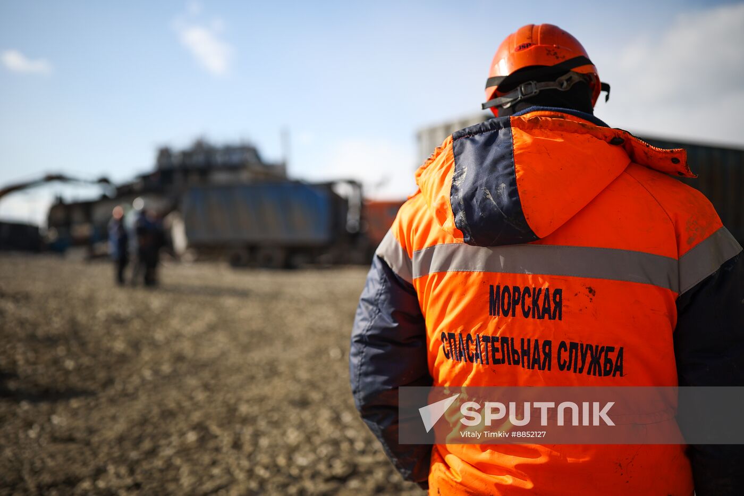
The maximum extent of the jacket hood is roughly 41.9 centimetres.
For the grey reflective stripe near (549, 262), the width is 4.3 centimetres.
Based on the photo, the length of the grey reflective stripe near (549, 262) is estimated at 42.4 centimetres.
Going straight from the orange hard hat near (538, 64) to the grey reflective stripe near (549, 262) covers 40.8 centimetres.
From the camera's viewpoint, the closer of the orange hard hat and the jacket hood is the jacket hood.
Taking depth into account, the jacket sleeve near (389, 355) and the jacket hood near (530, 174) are 44.6 centimetres apart.
